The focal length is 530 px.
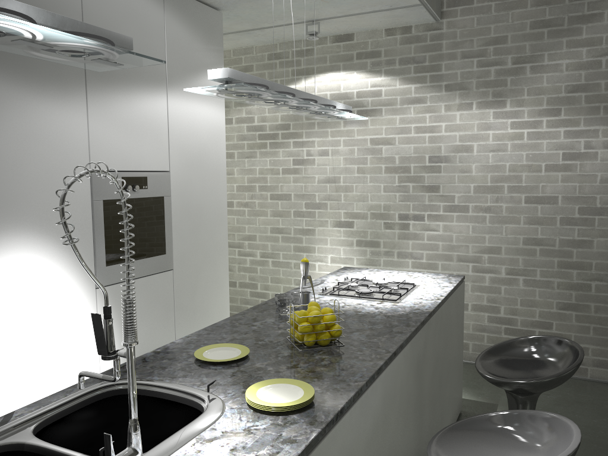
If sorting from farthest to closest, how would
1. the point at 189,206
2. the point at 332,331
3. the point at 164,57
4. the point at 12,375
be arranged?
the point at 189,206 → the point at 164,57 → the point at 12,375 → the point at 332,331

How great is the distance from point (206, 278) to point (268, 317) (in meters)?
1.62

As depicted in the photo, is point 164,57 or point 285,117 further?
point 285,117

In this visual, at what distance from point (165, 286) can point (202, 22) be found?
1.99 metres

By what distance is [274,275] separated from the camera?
550cm

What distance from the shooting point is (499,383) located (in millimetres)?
2238

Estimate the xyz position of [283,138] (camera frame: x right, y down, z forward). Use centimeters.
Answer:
(-21, -90, 531)

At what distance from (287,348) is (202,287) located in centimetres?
207

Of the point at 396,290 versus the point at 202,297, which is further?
the point at 202,297

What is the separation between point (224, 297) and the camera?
172 inches

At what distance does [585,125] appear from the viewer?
413 cm

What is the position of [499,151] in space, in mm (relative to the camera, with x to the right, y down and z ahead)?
(1642, -647, 4432)

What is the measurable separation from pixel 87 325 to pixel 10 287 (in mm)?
561

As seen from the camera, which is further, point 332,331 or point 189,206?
point 189,206

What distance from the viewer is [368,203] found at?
16.3 ft

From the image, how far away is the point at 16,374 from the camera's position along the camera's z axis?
106 inches

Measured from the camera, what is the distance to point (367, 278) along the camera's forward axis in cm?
360

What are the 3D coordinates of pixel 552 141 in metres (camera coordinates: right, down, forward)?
(2.00, -0.70, 4.25)

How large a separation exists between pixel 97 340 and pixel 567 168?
13.3ft

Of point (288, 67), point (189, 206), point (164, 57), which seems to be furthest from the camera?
point (288, 67)

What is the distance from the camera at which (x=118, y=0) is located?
10.6ft

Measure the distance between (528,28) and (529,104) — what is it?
61 centimetres

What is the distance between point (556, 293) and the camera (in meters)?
4.34
